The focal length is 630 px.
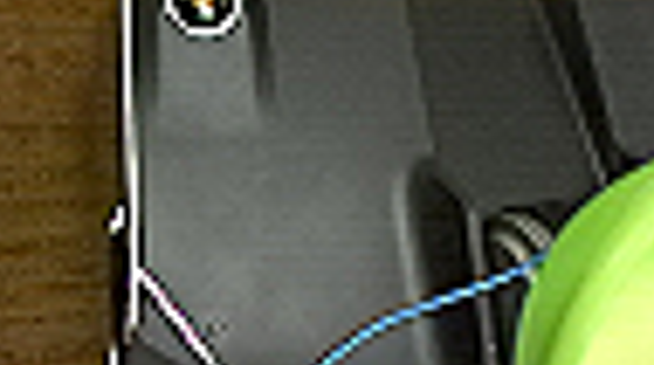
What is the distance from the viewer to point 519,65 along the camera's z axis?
1.992 ft

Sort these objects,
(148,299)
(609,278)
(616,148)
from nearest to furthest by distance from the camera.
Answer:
1. (609,278)
2. (148,299)
3. (616,148)

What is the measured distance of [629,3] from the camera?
24.49 inches

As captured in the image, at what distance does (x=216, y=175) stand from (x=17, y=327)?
0.904ft

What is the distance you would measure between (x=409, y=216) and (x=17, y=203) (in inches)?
14.30

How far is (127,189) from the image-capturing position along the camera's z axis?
0.45 metres

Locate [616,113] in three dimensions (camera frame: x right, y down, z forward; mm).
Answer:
(280, -66, 575)

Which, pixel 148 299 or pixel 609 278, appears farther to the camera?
pixel 148 299

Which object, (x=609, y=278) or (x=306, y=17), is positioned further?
(x=306, y=17)

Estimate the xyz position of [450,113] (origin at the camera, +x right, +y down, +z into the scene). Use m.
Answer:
(0.114, -0.063, 0.563)

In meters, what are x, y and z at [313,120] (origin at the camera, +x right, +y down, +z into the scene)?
(-0.010, -0.048, 0.487)

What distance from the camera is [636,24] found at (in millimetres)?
616

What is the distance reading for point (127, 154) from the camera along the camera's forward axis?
45.4 cm

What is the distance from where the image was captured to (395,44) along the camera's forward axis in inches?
20.57

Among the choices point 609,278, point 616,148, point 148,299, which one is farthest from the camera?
point 616,148

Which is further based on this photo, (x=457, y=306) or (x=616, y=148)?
(x=616, y=148)

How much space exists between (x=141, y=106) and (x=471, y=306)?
272mm

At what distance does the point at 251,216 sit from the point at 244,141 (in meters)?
0.06

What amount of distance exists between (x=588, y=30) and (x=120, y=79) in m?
0.44

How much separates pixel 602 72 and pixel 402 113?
0.23m

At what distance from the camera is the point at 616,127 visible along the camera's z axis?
1.871 ft

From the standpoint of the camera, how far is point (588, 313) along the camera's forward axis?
0.463ft

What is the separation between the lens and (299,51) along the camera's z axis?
500 millimetres
